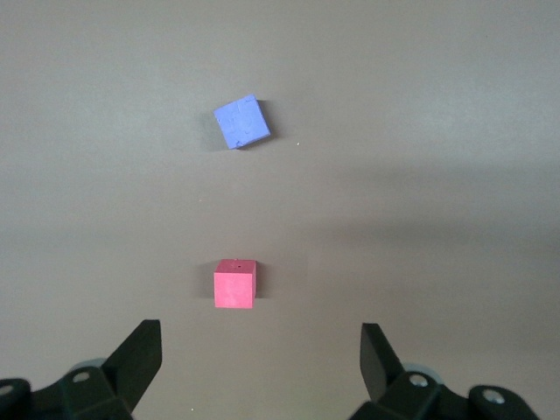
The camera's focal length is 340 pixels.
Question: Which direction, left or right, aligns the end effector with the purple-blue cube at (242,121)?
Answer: left

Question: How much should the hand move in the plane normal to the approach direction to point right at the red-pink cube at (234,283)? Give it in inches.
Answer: left 2.5 inches / down 3.0 inches

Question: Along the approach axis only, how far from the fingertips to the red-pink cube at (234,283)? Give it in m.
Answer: 0.354 meters

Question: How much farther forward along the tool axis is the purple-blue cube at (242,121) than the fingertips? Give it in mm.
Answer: 326 millimeters

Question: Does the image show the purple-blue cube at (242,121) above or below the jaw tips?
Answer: above

